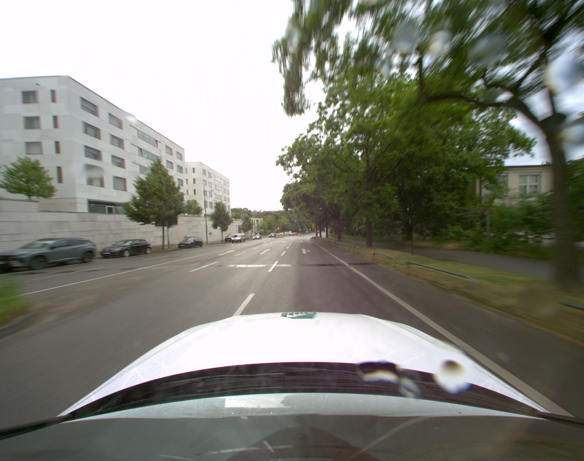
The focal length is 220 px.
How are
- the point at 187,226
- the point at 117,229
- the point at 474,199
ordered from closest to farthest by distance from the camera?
1. the point at 474,199
2. the point at 117,229
3. the point at 187,226

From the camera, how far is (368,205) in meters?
15.7

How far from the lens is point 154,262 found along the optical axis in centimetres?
1384

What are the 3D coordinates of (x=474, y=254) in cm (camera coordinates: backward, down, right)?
(-1110, 125, 906)

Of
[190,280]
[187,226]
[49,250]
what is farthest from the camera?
[187,226]

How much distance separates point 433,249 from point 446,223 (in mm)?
2277

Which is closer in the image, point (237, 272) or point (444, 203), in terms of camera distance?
point (237, 272)

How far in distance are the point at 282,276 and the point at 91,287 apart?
5.98 m

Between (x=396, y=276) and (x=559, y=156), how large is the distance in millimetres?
4551

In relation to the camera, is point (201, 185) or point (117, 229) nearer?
point (117, 229)

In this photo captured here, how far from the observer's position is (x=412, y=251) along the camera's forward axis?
13988mm

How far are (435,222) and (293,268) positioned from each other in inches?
476

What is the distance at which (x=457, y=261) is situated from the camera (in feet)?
31.3

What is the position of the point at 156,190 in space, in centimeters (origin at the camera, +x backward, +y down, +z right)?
(-2175, -375, -1385)

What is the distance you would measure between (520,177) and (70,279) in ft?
118

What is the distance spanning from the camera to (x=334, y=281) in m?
6.86

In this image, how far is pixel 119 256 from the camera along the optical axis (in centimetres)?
1737

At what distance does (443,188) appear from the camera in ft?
54.4

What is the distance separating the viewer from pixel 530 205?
28.3ft

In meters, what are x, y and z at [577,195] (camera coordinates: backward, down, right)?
(-7.41, -1.12, 9.54)

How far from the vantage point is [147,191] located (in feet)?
76.0

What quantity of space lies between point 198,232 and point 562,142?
49730 millimetres

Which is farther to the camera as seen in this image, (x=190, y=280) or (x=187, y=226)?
(x=187, y=226)
